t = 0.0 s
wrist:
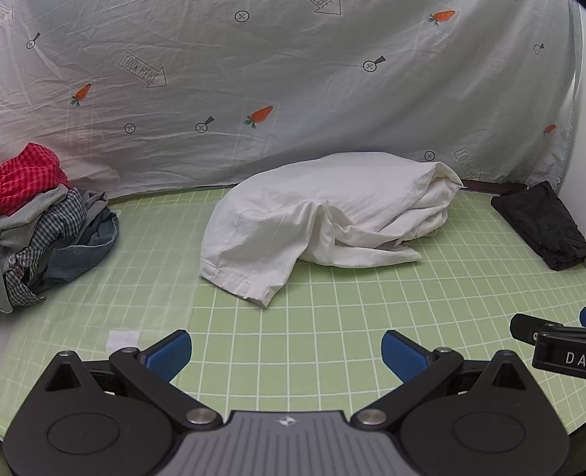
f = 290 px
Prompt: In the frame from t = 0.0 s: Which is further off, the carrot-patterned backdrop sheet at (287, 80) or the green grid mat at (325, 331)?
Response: Looks like the carrot-patterned backdrop sheet.

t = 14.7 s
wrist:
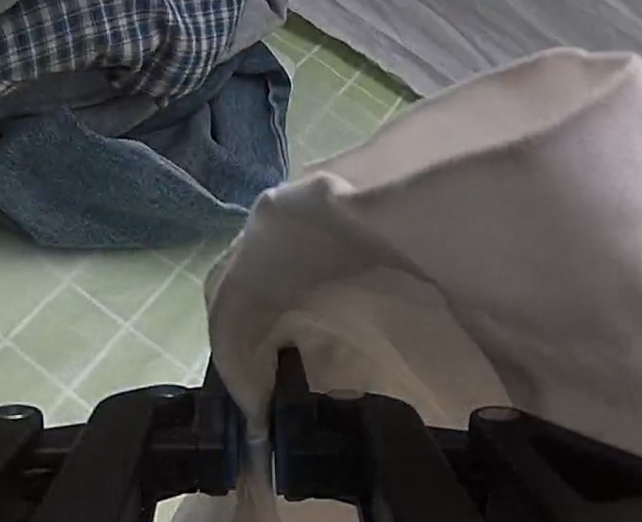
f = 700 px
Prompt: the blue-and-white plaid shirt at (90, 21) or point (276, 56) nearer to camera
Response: It looks like the blue-and-white plaid shirt at (90, 21) is nearer.

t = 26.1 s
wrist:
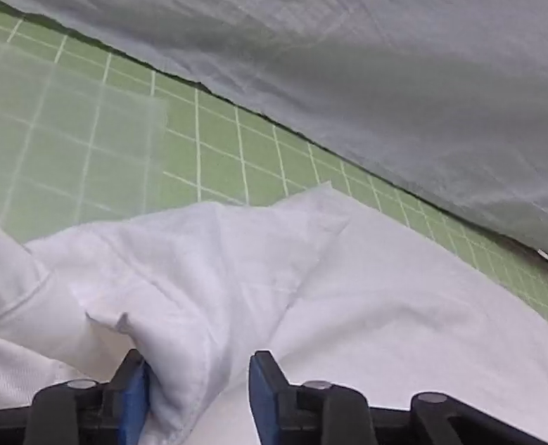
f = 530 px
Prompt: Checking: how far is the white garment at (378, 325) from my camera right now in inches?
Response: Around 13.6 inches.

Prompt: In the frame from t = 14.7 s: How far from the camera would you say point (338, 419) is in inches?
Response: Depth: 4.2 inches.

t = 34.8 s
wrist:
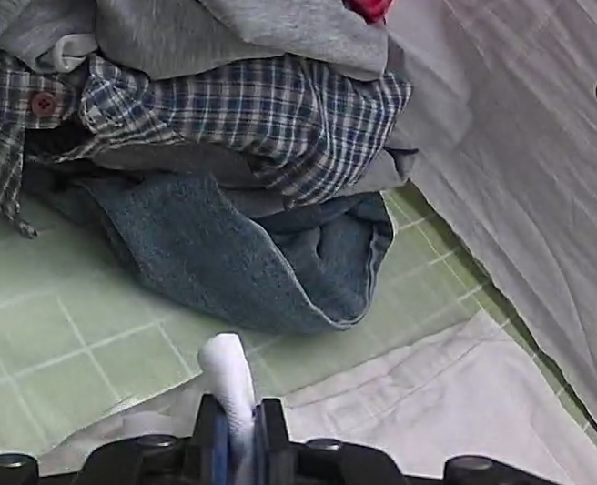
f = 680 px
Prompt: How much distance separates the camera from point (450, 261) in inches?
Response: Maybe 22.6 inches.

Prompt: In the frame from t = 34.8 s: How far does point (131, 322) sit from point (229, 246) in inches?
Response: That's roughly 2.7 inches.

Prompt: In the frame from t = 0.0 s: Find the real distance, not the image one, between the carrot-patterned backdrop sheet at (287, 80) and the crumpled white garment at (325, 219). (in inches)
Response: I get 13.8 inches.

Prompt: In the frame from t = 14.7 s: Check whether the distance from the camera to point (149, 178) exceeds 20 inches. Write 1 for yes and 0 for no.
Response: 0

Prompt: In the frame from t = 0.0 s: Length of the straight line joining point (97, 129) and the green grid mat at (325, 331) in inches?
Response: It comes to 28.3 inches.

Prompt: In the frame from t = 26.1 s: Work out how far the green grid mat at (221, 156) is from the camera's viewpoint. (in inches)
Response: That's 15.0 inches.

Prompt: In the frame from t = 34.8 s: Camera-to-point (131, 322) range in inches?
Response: Roughly 14.3 inches from the viewpoint.

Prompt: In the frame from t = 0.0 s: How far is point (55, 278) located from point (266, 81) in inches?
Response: My estimate is 24.2 inches.

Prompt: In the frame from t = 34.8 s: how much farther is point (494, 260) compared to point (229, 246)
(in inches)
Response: 8.9 inches more distance.

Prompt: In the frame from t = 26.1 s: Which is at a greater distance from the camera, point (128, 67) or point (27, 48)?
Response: Point (128, 67).

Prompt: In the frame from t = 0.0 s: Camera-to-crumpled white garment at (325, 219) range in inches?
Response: 17.7 inches.

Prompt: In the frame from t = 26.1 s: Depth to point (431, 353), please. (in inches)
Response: It's roughly 14.2 inches from the lens.

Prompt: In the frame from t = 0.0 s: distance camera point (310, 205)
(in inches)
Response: Depth: 17.5 inches.

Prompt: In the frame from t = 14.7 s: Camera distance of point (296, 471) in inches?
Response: 4.0 inches, roughly.

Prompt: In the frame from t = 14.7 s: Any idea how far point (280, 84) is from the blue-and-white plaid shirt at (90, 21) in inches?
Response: It's about 8.0 inches.

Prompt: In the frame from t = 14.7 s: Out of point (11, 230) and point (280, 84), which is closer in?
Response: Point (11, 230) is closer.

